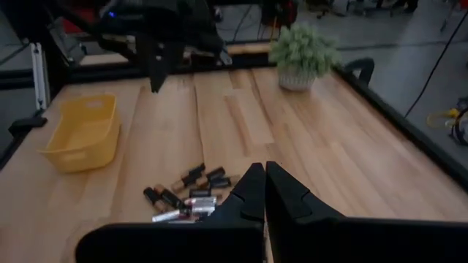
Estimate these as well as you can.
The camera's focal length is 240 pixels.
Pushing it away from the image centre, which direction does the yellow tray @ column 72, row 154 go: right or left?
Left
If this image were split down the middle into two tiles, which tile would lack the yellow tray @ column 72, row 154, left or right?
Right
